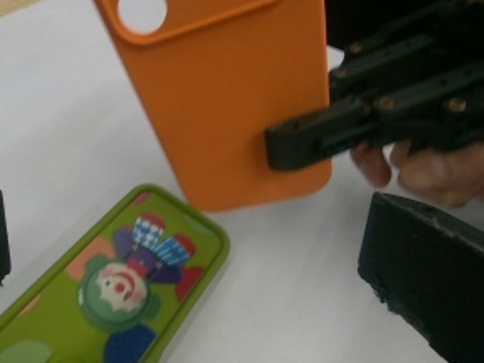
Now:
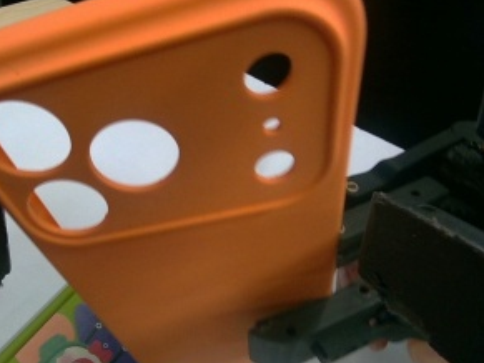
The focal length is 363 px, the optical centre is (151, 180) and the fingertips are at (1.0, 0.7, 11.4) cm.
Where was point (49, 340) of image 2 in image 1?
[92, 257]
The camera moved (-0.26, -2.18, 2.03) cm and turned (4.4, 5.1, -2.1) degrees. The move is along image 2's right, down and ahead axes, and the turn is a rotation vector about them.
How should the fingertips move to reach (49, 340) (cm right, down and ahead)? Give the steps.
Match in image 1: (92, 257)
Lens distortion: small
With the camera's turn undone = (92, 257) rotated by (-4.4, -5.1, 2.1) degrees = (53, 286)
Disparity in y = 286 - 340 = -54 px
Pixels from centre = 286 - 180 = 106 px
Depth = (focal length * move down - pixels from centre * move ahead) / disparity = (363 * (-2.18) - 106 * 2.03) / (-54) = (-791.34 - 215.18) / (-54) = -1006.52 / (-54) = 18.6 cm
Right of the camera = (x - centre x) * depth / focal length = (49 - 151) * 18.6 / 363 = -5.2 cm
Down from the camera = (y - centre y) * depth / focal length = (340 - 180) * 18.6 / 363 = 8.2 cm
From the fingertips = (right, down, depth) - fingertips = (-5.2, 8.2, 18.6) - (1.0, 0.7, 11.4) = (-6.2, 7.5, 7.2) cm
Between the fingers? no
